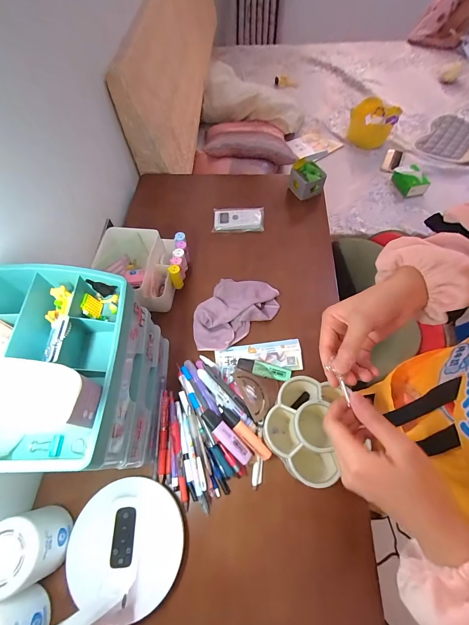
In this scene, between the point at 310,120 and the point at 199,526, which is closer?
the point at 199,526

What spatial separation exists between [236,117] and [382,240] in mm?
1327

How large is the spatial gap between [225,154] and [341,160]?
63.9 centimetres

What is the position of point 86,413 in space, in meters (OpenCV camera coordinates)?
(-0.153, 0.104, 0.281)

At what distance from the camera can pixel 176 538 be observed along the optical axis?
0.417 meters

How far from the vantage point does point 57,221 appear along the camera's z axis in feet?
2.371

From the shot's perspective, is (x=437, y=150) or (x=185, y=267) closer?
(x=185, y=267)

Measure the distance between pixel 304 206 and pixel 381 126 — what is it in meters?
1.177

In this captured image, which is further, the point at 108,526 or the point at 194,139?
the point at 194,139

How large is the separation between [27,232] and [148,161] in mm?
388

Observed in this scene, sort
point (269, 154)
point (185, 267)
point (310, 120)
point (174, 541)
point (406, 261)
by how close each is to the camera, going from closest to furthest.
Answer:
point (406, 261)
point (174, 541)
point (185, 267)
point (269, 154)
point (310, 120)

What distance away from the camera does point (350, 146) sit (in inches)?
58.28

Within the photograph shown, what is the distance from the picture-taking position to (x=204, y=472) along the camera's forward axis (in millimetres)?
435

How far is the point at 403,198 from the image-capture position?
1.283 m

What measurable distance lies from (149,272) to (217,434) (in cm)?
33.2

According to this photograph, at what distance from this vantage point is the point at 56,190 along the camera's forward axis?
26.80 inches

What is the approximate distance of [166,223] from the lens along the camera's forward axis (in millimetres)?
747

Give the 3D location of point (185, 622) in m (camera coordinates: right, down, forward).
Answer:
(-0.067, 0.426, 0.375)

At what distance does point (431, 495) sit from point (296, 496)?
0.277m

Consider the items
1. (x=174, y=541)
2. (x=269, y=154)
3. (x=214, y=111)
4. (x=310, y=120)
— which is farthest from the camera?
(x=310, y=120)

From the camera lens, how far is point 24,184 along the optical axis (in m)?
0.635

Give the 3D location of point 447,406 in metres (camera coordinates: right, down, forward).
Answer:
(0.281, 0.124, 0.361)

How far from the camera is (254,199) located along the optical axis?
773 millimetres
